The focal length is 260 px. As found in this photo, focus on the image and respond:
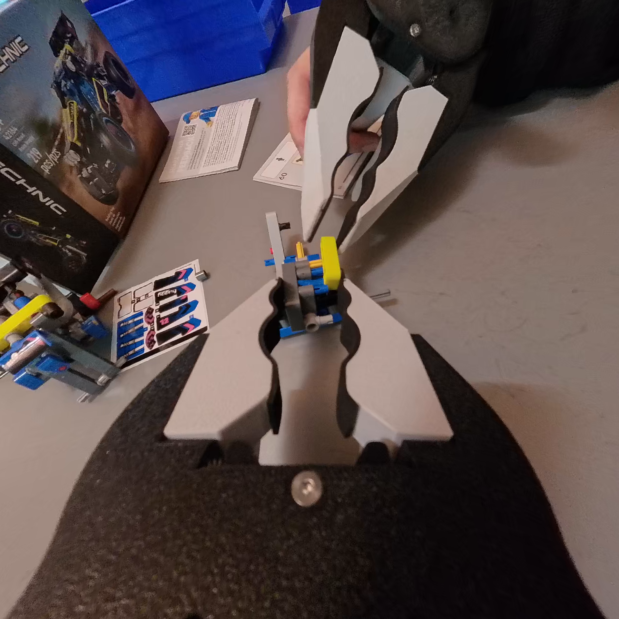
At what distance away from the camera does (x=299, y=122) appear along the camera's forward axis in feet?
0.558

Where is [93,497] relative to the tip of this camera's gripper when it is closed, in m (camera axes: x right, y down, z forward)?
(-0.043, 0.052, -0.101)

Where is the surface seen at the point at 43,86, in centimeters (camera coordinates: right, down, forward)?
(-21.5, -18.0, 21.0)

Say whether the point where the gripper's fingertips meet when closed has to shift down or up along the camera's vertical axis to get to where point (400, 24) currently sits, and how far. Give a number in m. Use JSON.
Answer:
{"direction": "up", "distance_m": 0.127}

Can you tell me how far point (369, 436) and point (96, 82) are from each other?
0.387 m

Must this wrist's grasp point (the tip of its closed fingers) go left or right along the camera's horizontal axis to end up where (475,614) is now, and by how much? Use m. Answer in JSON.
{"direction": "right", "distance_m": 0.024}

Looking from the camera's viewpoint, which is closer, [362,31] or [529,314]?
[362,31]

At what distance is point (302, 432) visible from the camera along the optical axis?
5.91 inches

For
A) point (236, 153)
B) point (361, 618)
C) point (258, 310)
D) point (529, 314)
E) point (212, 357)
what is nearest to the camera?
point (361, 618)

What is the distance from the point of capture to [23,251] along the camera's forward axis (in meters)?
0.196

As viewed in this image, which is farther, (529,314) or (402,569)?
(529,314)

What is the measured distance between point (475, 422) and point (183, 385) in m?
0.080

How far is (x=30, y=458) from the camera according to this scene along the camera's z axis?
182 millimetres

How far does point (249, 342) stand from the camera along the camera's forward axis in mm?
91

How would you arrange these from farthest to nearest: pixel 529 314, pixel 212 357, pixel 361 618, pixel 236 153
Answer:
pixel 236 153 > pixel 529 314 > pixel 212 357 > pixel 361 618

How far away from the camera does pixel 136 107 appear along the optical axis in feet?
0.981

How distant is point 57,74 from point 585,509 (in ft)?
1.475

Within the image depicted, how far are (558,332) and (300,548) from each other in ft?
0.567

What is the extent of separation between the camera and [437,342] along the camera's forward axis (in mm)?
155

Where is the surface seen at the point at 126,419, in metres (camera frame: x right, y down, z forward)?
(-0.046, 0.028, 0.066)

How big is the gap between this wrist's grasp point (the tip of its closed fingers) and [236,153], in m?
0.227

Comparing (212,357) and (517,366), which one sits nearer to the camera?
(212,357)

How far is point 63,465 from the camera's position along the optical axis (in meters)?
0.173

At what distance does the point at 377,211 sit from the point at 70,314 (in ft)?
0.739

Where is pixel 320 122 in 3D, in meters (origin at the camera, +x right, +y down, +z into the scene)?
(0.006, -0.095, 0.133)

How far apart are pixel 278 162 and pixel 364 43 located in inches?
6.02

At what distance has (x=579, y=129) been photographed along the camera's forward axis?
20.1 cm
